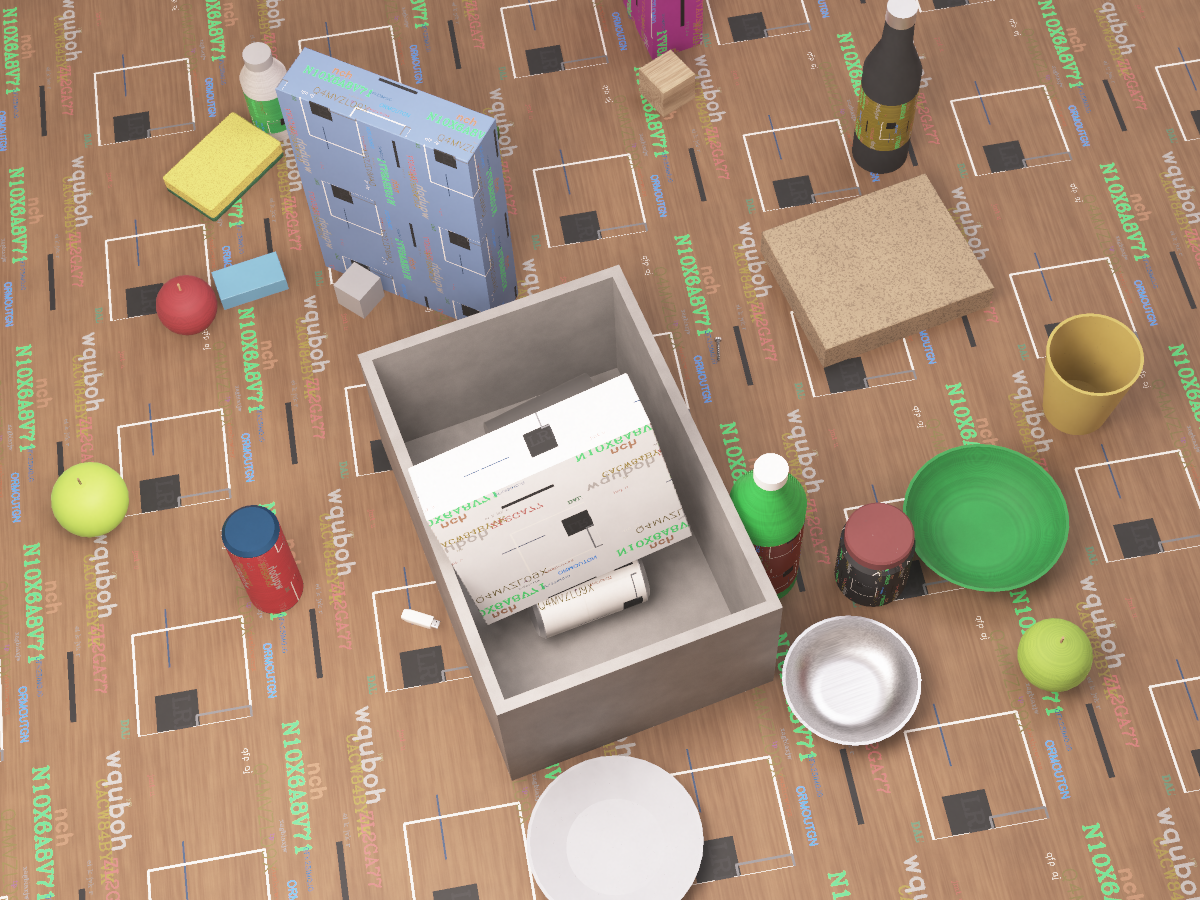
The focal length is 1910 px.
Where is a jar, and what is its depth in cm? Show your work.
Location: (875, 554)
Opposite edges: (839, 545), (911, 563)
Apparent size = √((911 - 839)² + (563 - 545)²) = 74 px
True size ≈ 6.8 cm
Depth = focal length · true size / apparent size = 1910 · 6.8 / 74 = 175.5 cm
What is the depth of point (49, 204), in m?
2.066
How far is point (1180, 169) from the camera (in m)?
2.038
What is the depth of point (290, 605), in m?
1.820
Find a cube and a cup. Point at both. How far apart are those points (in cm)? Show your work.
Cube: at (667, 83), depth ≈ 206.1 cm
Cup: at (1088, 367), depth ≈ 189.6 cm
Offset across the image ≈ 51.9 cm
Depth offset = 206.1 - 189.6 = 16.5 cm
Total distance = √(offset across the image² + depth offset²) = √(51.9² + 16.5²) = 54.5 cm
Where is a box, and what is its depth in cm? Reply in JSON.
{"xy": [401, 185], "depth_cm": 179.9}
